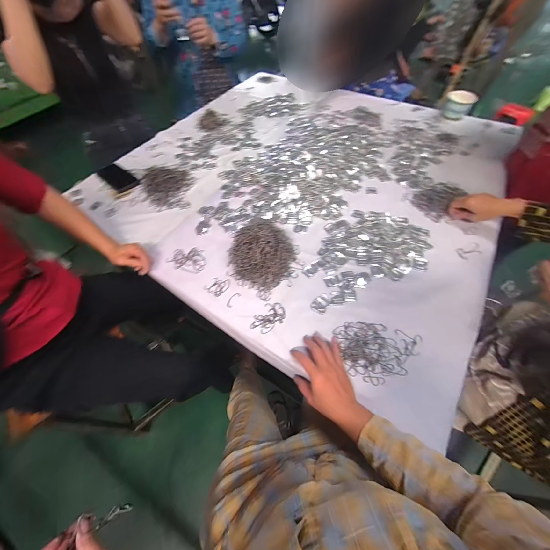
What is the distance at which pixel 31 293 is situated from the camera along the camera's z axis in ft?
1.697

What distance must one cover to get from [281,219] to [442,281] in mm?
435

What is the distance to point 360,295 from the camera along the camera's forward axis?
568mm

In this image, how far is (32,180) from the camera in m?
0.539

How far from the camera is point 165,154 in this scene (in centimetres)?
90.9

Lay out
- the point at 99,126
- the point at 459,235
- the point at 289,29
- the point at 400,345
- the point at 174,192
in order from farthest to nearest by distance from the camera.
1. the point at 289,29
2. the point at 99,126
3. the point at 174,192
4. the point at 459,235
5. the point at 400,345

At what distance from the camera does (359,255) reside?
2.000 feet

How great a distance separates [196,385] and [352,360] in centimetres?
70.0

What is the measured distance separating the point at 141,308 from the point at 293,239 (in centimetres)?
80.5

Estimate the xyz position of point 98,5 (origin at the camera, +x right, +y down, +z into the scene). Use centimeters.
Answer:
(-58.4, -88.9, 79.5)

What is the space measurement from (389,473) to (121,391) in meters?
0.777

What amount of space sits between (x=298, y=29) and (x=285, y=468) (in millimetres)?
1936

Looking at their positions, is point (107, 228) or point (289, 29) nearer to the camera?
point (107, 228)

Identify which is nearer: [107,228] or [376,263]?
[376,263]

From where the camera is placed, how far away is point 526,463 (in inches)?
19.59

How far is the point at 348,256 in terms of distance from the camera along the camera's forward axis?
0.614 meters

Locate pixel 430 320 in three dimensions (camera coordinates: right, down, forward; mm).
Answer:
(338, 99, 523)

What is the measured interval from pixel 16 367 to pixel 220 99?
4.217ft

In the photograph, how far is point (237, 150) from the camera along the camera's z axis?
91.0 cm

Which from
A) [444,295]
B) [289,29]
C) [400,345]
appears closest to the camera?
[400,345]

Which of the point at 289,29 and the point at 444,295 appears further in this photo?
the point at 289,29

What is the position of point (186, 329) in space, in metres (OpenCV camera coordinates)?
(-0.454, 0.276, 1.230)

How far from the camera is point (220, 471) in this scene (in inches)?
19.47
